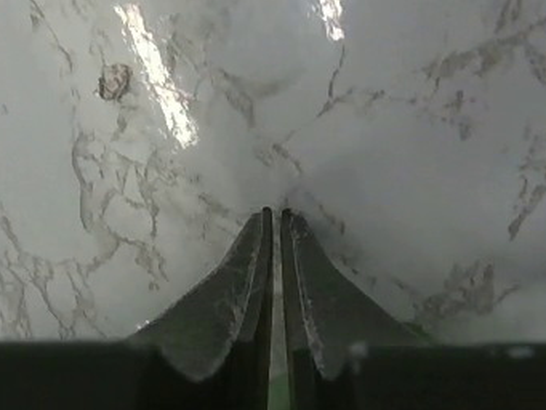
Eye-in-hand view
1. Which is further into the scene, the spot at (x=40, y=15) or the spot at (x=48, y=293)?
The spot at (x=48, y=293), by depth.
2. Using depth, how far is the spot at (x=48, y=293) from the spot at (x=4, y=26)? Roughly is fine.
I'd say 93 mm.
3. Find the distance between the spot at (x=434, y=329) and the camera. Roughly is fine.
I'd estimate 153 mm.
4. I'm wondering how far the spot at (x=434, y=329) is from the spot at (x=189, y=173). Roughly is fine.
It comes to 71 mm.
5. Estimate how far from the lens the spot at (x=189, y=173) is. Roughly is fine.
159 mm or so.
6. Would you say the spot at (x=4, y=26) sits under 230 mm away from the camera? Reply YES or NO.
YES.
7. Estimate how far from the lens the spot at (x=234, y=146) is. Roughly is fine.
The depth is 148 mm.
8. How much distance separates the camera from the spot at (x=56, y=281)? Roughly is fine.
The camera is 207 mm from the spot at (x=56, y=281).
